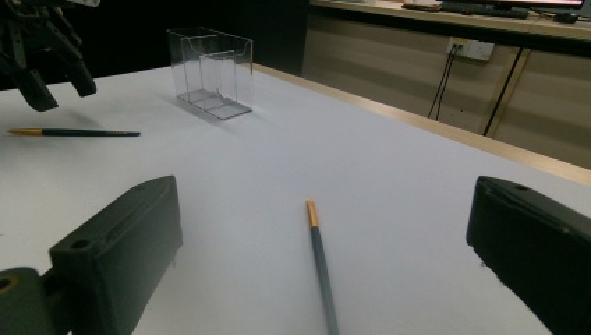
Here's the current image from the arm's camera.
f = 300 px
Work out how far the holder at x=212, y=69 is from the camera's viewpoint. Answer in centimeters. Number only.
39.1
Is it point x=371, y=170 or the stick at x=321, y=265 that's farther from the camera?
point x=371, y=170
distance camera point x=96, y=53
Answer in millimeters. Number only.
751
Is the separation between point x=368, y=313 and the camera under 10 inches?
Yes.
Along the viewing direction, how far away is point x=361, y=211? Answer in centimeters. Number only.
27.4
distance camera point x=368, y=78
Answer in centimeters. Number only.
157.2
